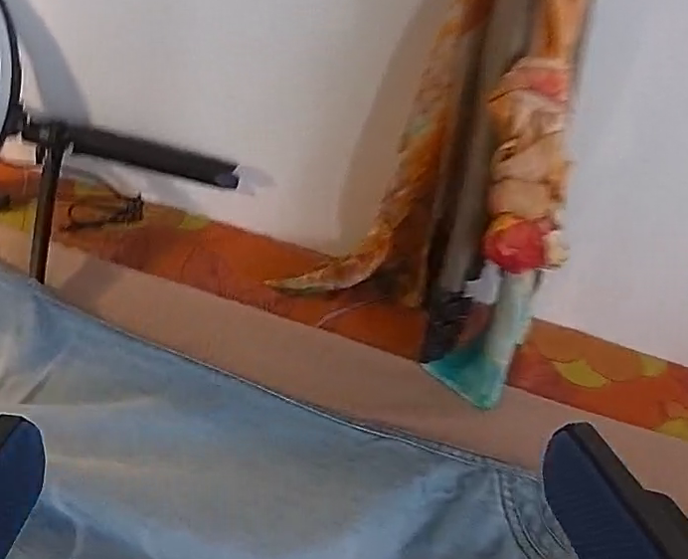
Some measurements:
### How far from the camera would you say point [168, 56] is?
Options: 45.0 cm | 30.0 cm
45.0 cm

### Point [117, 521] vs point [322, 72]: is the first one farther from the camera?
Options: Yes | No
No

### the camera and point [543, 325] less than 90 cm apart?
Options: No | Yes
Yes

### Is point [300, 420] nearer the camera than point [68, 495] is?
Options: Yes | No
No

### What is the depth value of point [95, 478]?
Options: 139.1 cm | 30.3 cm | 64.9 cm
30.3 cm

